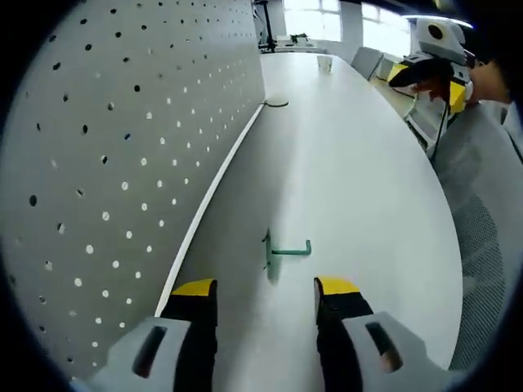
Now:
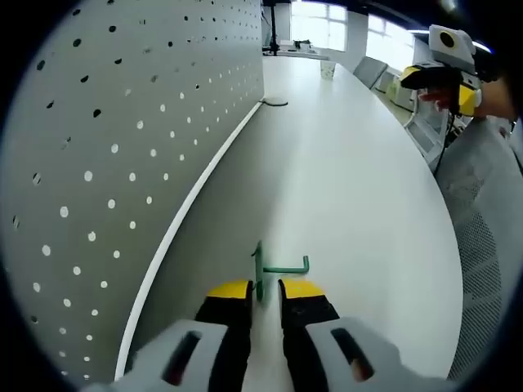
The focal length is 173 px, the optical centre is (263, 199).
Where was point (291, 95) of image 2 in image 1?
[291, 94]
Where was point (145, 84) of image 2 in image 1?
[161, 106]
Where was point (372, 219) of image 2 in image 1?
[367, 205]
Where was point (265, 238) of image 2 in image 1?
[272, 226]
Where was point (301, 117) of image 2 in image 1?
[301, 116]
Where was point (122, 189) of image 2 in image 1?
[151, 194]
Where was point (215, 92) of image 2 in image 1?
[220, 103]
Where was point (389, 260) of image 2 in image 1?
[384, 242]
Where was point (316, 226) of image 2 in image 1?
[316, 214]
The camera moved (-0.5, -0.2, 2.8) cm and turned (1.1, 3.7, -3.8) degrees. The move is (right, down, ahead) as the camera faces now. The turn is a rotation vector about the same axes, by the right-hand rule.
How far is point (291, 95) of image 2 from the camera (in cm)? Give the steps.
Match in image 1: (291, 94)
Lens distortion: too large to triangulate
Depth by eye ~ 38.0 cm
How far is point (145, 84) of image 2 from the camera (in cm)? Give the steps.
Match in image 1: (161, 106)
Lens distortion: too large to triangulate
Depth by eye ~ 7.7 cm
